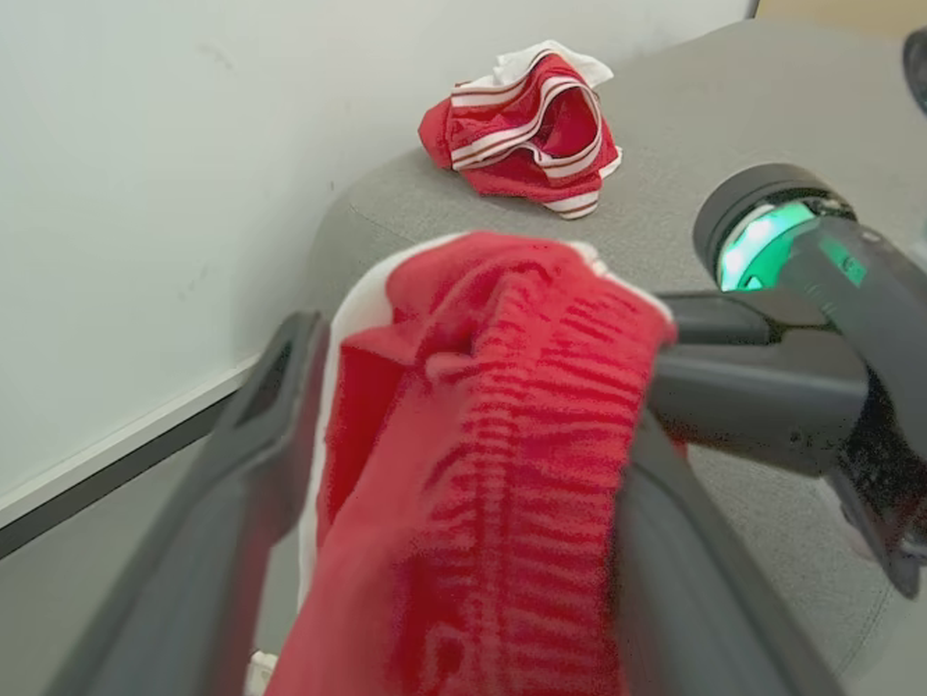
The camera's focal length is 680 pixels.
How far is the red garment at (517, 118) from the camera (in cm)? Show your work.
True size ≈ 15.1 cm
Endpoints: (453, 92), (619, 160)
Size in the image = √((619 - 453)² + (160 - 92)²) = 179 px
Distance = focal length × true size / size in the image = 680 × 15.1 / 179 = 57.4 cm
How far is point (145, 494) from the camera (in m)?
0.739
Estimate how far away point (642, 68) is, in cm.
85.8
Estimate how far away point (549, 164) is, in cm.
55.3
